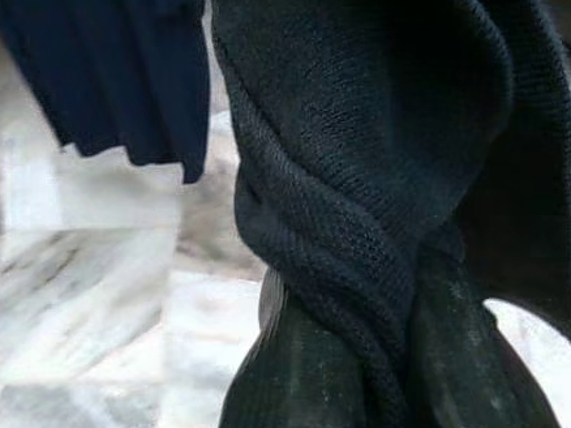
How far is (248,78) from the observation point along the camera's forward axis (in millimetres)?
75

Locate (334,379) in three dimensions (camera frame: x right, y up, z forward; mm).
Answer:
(5, -18, 56)

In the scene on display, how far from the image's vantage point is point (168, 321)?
888 mm

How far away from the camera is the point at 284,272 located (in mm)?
64

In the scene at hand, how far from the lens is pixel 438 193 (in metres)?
0.08

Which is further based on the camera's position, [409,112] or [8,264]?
[8,264]

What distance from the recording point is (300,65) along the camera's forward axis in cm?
7.1

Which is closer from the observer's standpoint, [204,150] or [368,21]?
[368,21]

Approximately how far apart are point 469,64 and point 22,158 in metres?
1.24

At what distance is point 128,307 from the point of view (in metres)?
0.91

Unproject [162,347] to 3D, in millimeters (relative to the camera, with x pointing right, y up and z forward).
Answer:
(-198, -217, 862)

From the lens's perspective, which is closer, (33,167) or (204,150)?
(204,150)

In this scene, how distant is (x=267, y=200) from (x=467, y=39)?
3.4 centimetres

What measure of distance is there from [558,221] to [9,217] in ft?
3.71

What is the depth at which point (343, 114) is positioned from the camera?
0.07 m

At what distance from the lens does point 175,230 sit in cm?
100.2

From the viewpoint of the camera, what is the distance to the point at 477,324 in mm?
60

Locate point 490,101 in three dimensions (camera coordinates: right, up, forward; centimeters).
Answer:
(2.9, 1.6, 7.3)

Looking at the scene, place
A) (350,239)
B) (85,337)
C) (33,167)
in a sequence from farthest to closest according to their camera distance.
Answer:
(33,167) → (85,337) → (350,239)

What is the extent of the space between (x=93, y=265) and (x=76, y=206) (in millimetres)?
152

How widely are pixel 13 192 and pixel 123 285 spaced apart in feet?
1.15

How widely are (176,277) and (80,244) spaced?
20.6 centimetres

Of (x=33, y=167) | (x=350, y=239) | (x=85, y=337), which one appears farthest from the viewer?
(x=33, y=167)
